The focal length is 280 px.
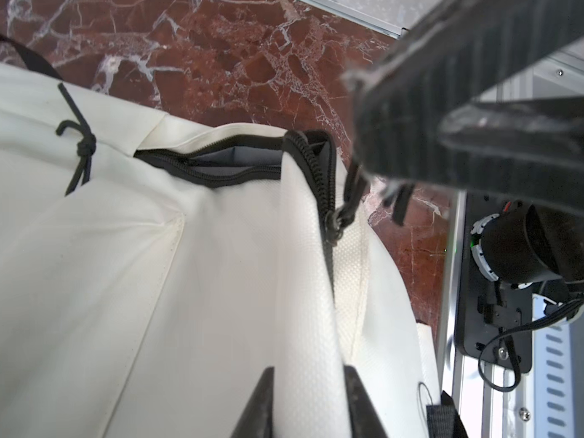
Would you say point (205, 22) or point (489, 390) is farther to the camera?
point (205, 22)

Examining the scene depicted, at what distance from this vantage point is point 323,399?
61mm

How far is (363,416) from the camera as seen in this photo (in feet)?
0.223

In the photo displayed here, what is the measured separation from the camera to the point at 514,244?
8.96 inches

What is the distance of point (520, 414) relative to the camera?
233 millimetres

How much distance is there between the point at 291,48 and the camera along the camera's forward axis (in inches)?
13.12

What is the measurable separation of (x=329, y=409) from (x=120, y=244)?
0.160m

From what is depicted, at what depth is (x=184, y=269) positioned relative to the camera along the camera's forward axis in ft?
0.608

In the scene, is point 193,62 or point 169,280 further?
point 193,62

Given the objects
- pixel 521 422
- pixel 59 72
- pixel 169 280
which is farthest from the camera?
pixel 59 72

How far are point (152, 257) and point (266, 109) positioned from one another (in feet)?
0.623

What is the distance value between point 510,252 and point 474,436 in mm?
150

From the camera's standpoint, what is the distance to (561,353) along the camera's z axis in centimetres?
25.6

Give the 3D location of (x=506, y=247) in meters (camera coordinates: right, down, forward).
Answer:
(0.188, 0.024, 0.235)

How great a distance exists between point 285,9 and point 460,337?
393 mm

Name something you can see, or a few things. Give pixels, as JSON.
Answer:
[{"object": "cream backpack", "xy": [83, 284]}]

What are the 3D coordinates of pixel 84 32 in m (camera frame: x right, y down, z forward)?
(-0.212, -0.180, 0.307)

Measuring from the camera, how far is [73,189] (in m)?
0.183
